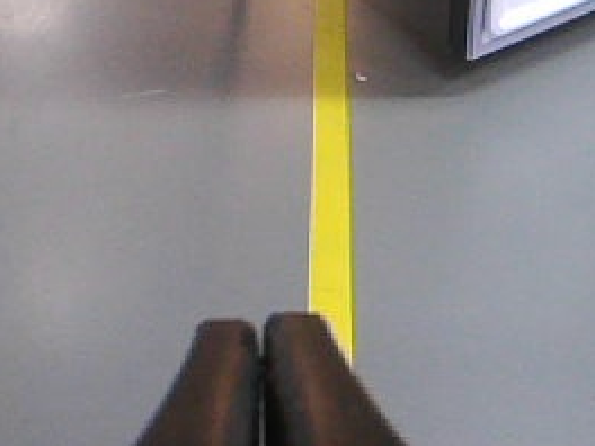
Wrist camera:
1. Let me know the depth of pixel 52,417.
Maybe 127.2 centimetres.
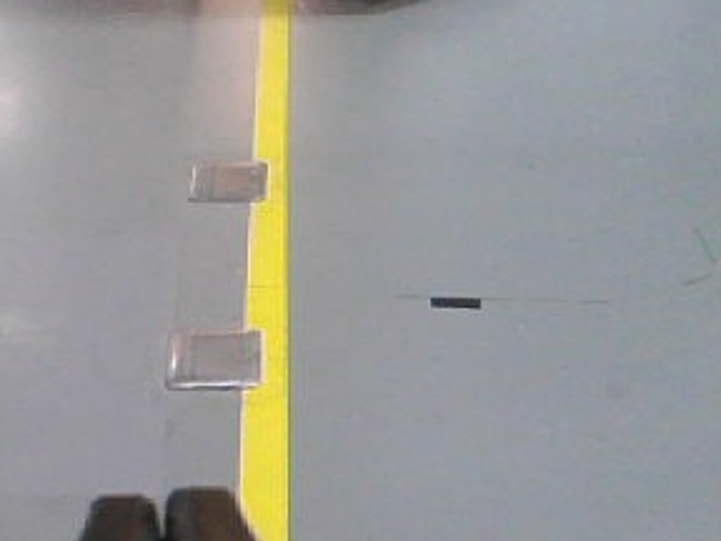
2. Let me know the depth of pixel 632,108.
Maybe 210.5 centimetres.
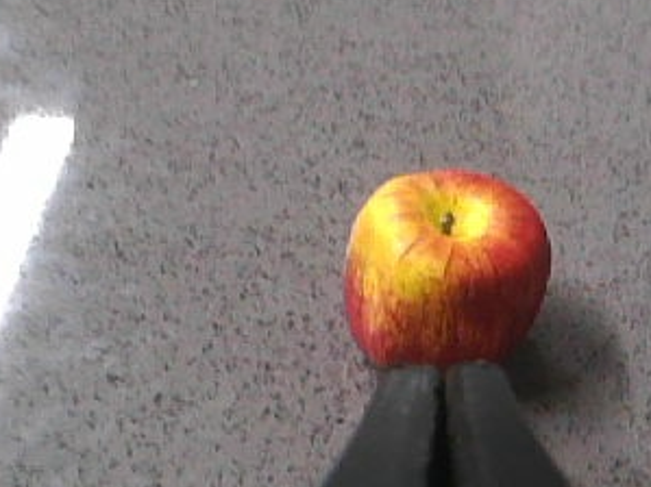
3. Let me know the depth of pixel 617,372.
Maybe 38.9 centimetres.
